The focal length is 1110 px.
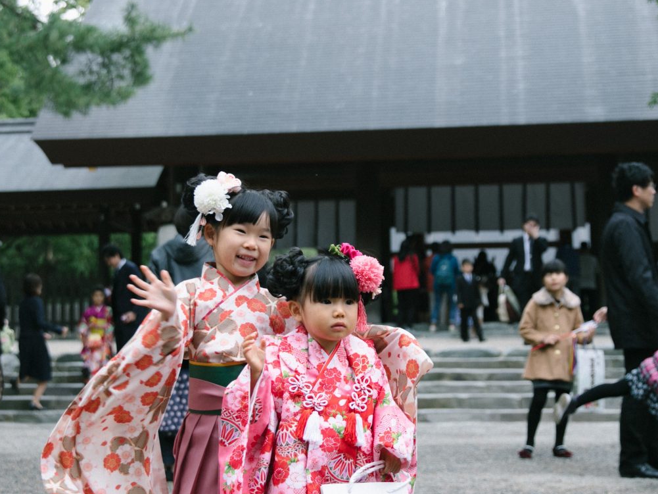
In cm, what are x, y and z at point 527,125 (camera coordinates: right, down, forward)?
(258, -159, 1457)

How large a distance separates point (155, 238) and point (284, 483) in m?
18.6

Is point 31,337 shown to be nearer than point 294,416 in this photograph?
No

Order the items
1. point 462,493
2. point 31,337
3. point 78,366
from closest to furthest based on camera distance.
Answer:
point 462,493
point 31,337
point 78,366

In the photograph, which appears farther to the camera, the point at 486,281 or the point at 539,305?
the point at 486,281

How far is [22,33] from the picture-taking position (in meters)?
13.0

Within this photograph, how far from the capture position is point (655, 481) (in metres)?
6.38

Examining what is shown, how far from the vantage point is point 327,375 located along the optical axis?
115 inches

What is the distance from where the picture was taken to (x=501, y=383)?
38.9ft

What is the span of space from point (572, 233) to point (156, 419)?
50.3 feet

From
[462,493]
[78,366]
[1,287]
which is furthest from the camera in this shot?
[78,366]

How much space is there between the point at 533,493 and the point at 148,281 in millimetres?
3434

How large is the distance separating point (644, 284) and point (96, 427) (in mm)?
4081

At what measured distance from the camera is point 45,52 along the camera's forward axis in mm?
12681

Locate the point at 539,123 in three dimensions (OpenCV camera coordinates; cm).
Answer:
(273, -161, 1456)

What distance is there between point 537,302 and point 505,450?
1330mm

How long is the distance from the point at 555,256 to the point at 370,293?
1400 cm

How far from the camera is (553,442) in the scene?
344 inches

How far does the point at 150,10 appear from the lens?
18396 millimetres

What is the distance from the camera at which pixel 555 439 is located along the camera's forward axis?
25.7 feet

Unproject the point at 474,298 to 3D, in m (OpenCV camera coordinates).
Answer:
(1.93, 0.68, 14.80)

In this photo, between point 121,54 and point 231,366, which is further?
point 121,54

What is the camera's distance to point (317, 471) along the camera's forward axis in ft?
9.30
